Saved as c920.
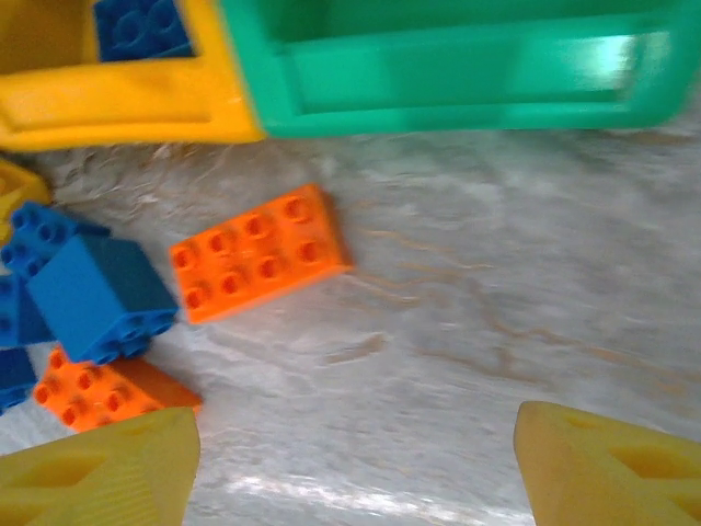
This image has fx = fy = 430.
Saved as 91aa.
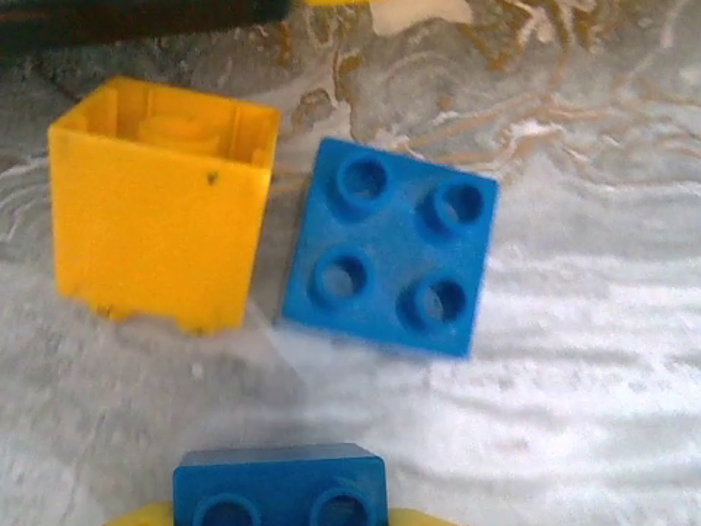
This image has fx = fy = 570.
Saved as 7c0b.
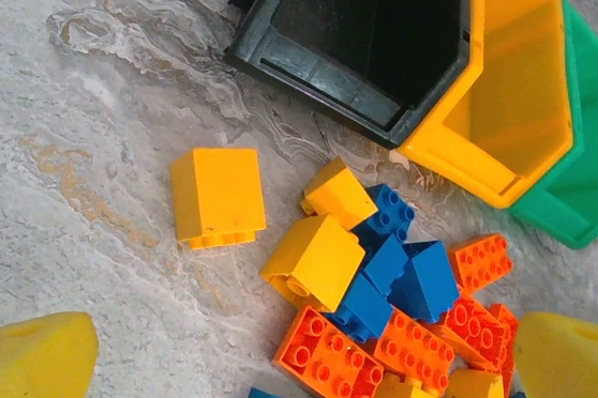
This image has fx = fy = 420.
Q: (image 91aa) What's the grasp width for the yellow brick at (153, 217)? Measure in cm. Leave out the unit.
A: 3.2
